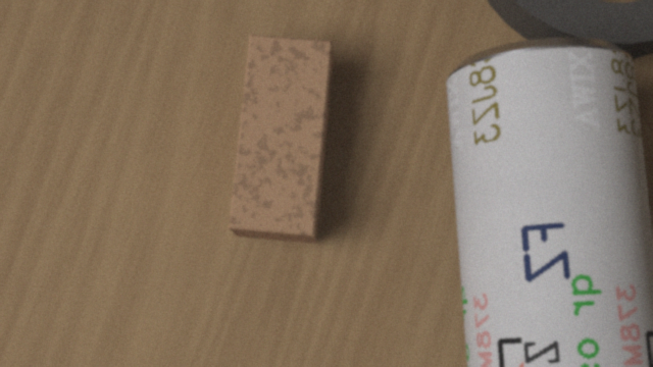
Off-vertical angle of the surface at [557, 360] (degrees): 72
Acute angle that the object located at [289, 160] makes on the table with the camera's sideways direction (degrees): 85
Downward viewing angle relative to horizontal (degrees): 81
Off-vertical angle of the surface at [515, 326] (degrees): 50
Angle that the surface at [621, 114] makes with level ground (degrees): 39
